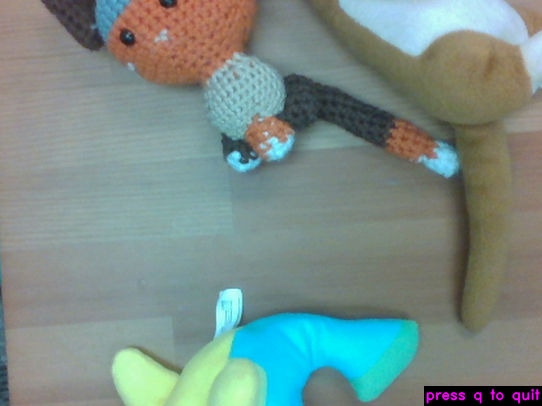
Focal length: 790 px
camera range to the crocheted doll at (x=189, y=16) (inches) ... 15.2
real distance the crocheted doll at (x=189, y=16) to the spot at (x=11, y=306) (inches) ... 7.5
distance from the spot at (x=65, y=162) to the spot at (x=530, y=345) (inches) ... 10.8
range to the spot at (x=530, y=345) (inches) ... 16.8
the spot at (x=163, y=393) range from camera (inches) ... 16.2
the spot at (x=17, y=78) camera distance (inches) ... 17.4
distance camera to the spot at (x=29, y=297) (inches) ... 17.3
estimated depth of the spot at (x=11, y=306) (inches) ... 17.3
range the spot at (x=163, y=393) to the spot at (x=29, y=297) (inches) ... 3.8
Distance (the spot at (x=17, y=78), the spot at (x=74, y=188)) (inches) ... 2.7
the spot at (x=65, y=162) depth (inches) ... 17.3
